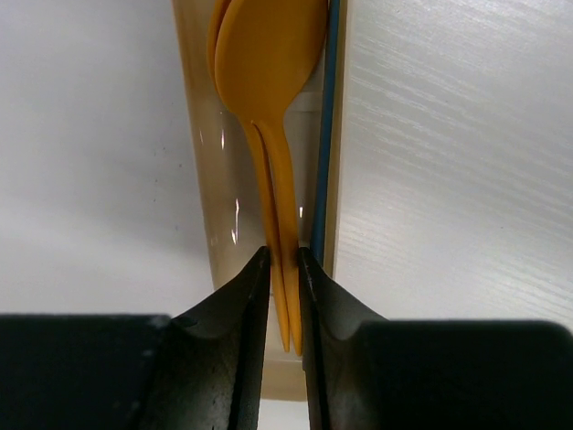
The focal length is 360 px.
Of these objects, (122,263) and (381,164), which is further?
(122,263)

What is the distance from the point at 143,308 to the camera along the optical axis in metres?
0.19

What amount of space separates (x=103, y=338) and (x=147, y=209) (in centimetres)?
13.0

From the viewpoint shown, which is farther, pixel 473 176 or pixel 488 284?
pixel 488 284

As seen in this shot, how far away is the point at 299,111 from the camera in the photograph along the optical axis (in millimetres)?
127

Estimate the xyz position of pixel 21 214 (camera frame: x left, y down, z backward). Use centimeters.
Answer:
(12.0, 0.0, -16.2)

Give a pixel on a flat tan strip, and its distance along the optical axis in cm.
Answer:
(201, 178), 14.4 cm

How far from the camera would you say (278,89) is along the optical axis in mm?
118

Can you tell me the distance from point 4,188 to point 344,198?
0.482 feet

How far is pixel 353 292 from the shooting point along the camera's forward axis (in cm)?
16.8

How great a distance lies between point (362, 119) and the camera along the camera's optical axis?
126 mm

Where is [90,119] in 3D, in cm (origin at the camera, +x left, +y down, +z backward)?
(7.4, -3.6, -13.5)

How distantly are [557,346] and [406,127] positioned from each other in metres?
0.11

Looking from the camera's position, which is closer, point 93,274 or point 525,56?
point 525,56

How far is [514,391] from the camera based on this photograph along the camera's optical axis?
2.9 centimetres

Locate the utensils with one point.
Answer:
(270, 50)

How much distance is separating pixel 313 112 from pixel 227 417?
3.85 inches

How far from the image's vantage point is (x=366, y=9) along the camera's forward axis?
4.28 inches

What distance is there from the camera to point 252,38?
10.7 centimetres
